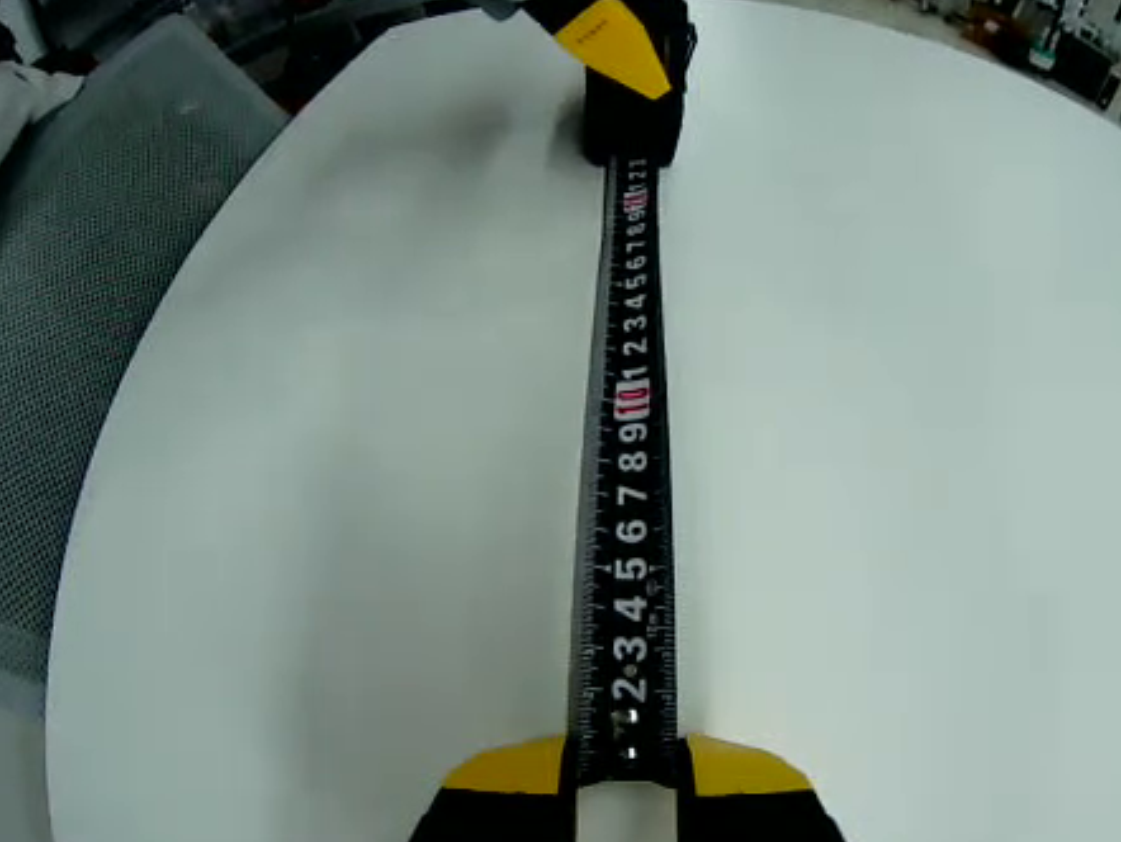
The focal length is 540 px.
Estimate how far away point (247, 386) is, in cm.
16.9
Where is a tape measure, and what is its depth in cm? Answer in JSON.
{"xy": [620, 698], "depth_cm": 11.4}
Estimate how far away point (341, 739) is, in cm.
12.3
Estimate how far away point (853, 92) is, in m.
0.269
